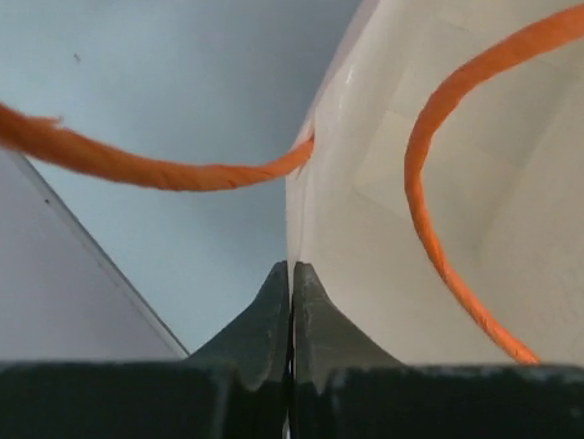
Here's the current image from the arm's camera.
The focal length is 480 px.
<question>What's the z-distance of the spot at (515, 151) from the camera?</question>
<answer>34.1 centimeters</answer>
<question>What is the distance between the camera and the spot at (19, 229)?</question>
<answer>44.4 centimeters</answer>
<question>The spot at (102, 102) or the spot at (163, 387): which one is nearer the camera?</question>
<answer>the spot at (163, 387)</answer>
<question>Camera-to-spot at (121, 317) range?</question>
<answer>47.4 centimeters</answer>
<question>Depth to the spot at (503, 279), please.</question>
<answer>34.6 centimeters</answer>
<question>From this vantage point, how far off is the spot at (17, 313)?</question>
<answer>40.0 centimeters</answer>
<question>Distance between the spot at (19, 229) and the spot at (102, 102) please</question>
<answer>14.8 centimeters</answer>
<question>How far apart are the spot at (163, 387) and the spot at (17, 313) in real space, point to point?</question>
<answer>43.1 centimeters</answer>
